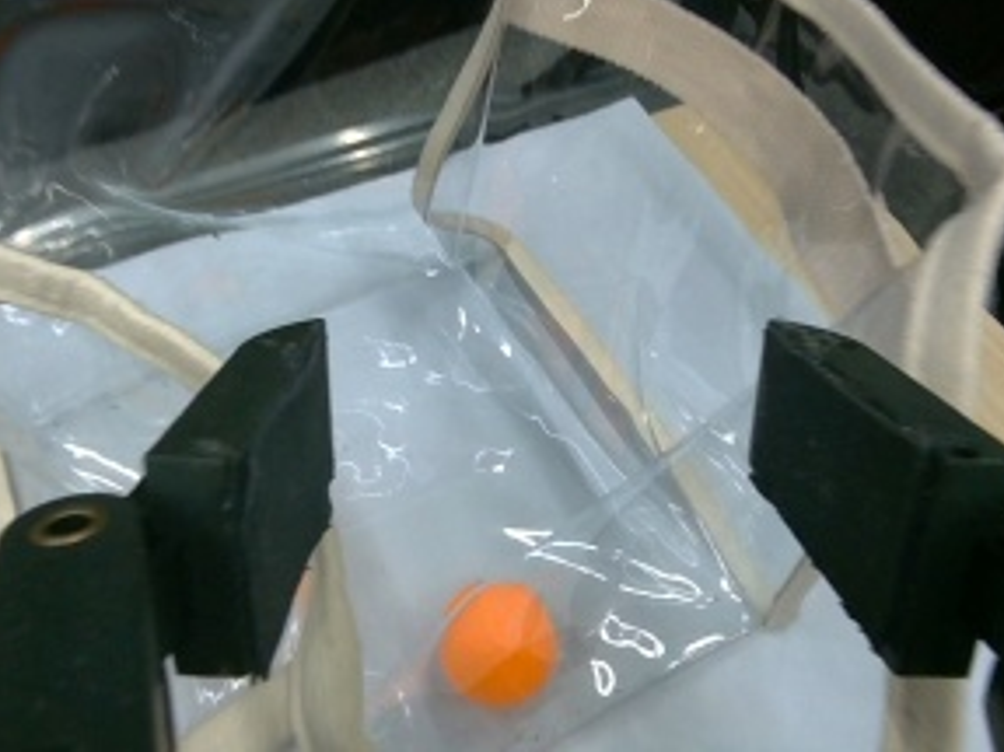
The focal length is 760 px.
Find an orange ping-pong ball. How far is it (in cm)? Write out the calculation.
Location: (502, 641)
Endpoints: (500, 585), (500, 708)
Span in pixels = 708 - 585 = 123 px
Physical span: about 3.9 cm
Distance from the camera = focal length * physical span / span in pixels = 760 * 3.9 / 123 = 24.1 cm
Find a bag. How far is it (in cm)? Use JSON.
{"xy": [82, 110], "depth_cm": 20.8}
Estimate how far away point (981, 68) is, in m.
1.324
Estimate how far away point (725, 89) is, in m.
0.234
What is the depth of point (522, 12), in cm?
25.9
